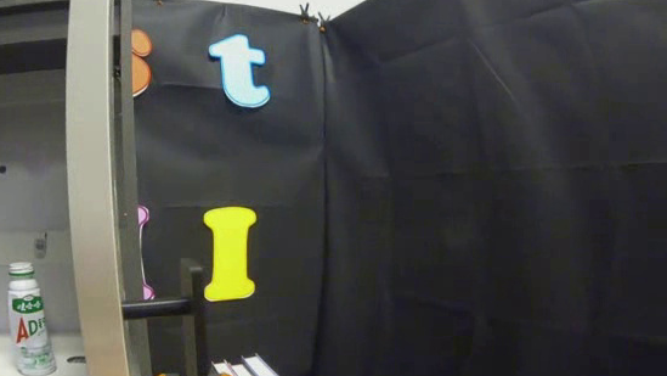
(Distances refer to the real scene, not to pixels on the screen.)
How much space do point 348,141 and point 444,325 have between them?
66.2cm

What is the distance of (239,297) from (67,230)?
1.931 ft

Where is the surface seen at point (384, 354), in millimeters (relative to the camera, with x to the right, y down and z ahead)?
(181, 518, 1023)

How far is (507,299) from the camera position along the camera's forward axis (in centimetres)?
78.0

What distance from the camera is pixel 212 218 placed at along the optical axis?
1.038 m

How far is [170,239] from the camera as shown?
3.171 feet

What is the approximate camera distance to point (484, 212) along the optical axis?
84.6cm

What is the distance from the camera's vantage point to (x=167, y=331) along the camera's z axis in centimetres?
94.3

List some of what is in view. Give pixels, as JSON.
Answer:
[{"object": "door handle", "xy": [193, 336]}]

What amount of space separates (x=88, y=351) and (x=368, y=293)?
1.054 metres

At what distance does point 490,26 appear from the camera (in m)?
0.800

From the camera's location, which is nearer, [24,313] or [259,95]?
[24,313]

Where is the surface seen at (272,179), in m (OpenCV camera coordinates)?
(-0.181, -0.029, 1.156)

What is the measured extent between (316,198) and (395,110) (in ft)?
1.323

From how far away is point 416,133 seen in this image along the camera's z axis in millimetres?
1007

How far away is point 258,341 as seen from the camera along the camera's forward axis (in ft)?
3.602

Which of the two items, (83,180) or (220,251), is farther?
(220,251)

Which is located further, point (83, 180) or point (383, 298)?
point (383, 298)
